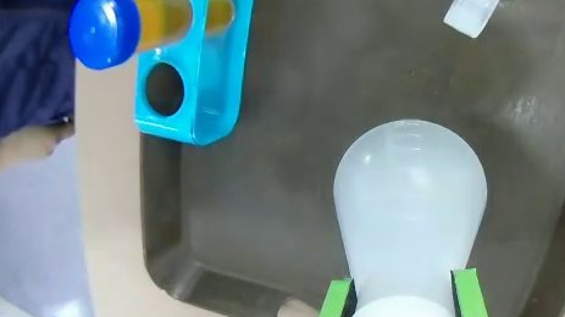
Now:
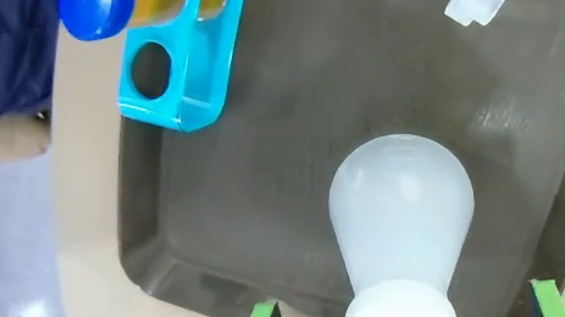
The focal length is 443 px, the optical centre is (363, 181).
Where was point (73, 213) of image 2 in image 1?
[100, 222]
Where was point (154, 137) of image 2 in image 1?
[172, 150]
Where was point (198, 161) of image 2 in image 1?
[216, 170]
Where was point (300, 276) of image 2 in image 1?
[319, 276]
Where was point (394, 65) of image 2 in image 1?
[401, 71]
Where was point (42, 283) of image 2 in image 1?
[75, 284]
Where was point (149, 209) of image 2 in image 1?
[172, 216]
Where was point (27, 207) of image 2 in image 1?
[58, 211]
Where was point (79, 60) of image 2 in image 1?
[98, 76]
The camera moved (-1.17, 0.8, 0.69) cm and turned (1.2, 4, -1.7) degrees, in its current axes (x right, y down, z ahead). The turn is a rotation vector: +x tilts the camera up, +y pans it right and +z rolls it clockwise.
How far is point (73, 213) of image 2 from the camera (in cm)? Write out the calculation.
In image 1: (100, 222)
Lens distortion: too large to triangulate
Estimated depth ≈ 29.8 cm
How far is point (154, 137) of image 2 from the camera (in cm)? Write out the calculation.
In image 1: (172, 150)
Lens distortion: too large to triangulate
Estimated depth ≈ 26.1 cm
